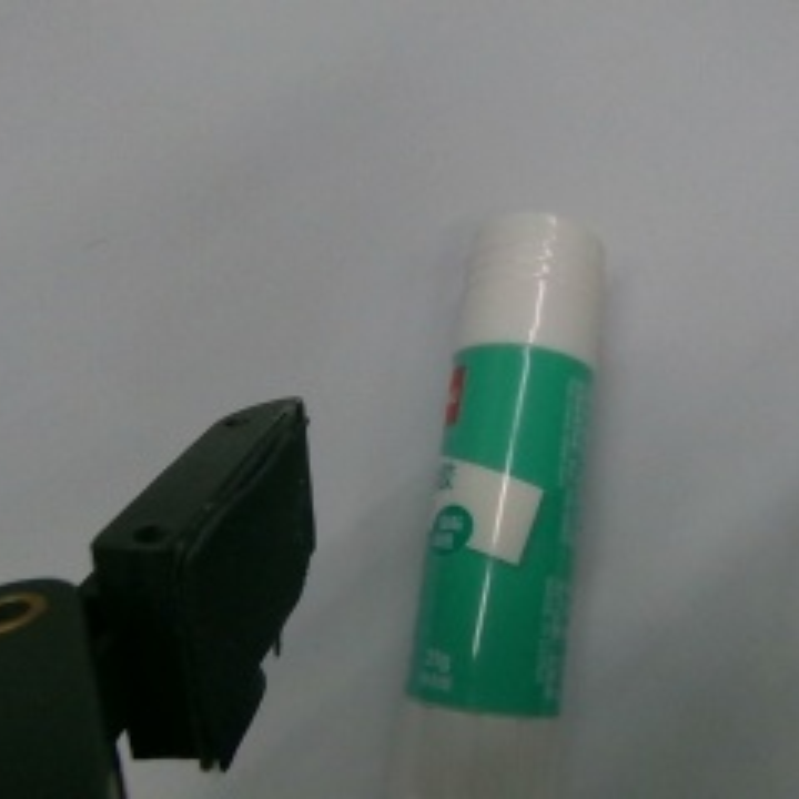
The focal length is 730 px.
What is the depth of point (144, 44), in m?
0.174
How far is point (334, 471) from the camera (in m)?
0.141
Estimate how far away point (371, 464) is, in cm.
14.1
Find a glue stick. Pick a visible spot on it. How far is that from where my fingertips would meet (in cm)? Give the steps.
Where the fingertips would meet: at (554, 447), depth ≈ 11.4 cm
Glue stick: at (481, 740), depth ≈ 10.4 cm
Ahead = object depth - fingertip depth = 10.4 - 11.4 = -1.0 cm
Right of the fingertips ≈ -1.1 cm
Down from the fingertips ≈ 4.2 cm
Straight-line distance = √(ahead² + right² + down²) = √((-1.0)² + (-1.1)² + 4.2²) = 4.5 cm
